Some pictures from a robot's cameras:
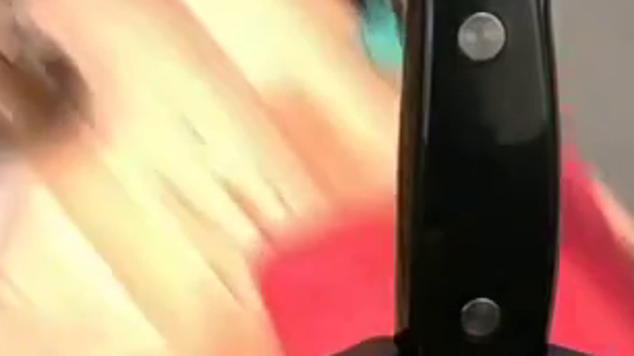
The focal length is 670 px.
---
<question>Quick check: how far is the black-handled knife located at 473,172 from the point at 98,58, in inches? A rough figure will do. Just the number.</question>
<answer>15</answer>
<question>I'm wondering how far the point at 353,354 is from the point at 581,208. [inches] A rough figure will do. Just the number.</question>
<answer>13</answer>
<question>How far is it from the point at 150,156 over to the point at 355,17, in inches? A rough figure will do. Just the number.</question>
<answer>6</answer>
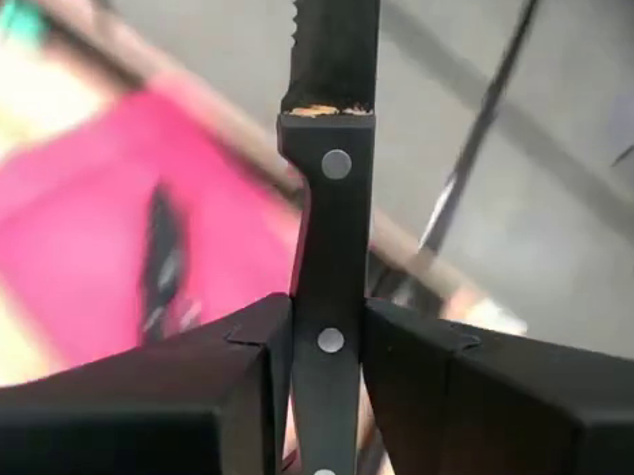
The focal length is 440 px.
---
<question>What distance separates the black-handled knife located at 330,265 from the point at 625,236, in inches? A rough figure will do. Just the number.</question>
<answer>95</answer>
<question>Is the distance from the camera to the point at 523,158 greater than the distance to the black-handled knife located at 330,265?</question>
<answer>Yes.</answer>
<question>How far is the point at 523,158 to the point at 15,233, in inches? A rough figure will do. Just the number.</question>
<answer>77</answer>
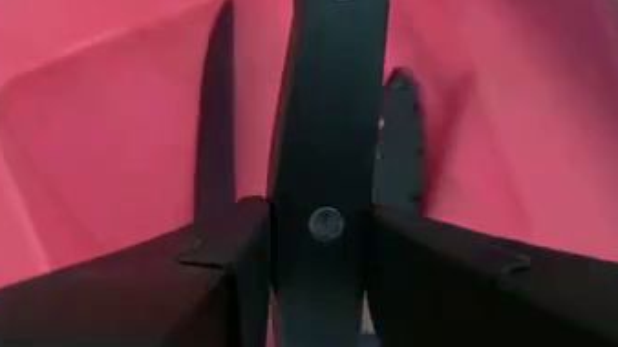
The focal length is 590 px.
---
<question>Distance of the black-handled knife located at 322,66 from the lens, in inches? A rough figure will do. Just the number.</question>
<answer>4</answer>
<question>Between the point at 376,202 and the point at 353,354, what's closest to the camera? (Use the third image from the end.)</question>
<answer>point at 353,354</answer>
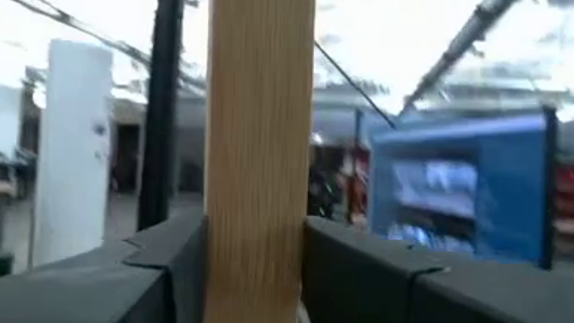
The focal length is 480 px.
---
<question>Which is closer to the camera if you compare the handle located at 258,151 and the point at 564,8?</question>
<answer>handle located at 258,151</answer>
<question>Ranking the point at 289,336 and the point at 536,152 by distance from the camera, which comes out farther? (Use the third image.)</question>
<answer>point at 536,152</answer>
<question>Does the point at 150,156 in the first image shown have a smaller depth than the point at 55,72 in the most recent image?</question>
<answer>Yes.</answer>
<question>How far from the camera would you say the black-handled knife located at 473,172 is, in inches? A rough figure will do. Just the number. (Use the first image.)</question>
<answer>3</answer>
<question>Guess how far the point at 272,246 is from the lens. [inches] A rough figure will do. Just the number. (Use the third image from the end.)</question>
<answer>16</answer>
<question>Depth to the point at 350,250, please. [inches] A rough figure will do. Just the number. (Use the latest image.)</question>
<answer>3</answer>
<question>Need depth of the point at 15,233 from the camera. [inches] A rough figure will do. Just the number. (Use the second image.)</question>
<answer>13</answer>
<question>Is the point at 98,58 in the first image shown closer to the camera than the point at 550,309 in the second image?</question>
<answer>Yes.</answer>
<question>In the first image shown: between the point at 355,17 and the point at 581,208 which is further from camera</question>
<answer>point at 355,17</answer>
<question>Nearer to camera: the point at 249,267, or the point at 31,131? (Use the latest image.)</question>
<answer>point at 249,267</answer>
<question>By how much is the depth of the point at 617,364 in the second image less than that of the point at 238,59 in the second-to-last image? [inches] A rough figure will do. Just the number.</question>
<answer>6</answer>
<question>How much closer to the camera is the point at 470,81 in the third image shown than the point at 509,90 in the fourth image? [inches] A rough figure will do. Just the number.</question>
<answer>165</answer>
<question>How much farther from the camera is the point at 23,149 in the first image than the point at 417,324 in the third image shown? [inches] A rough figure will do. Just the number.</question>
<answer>13</answer>
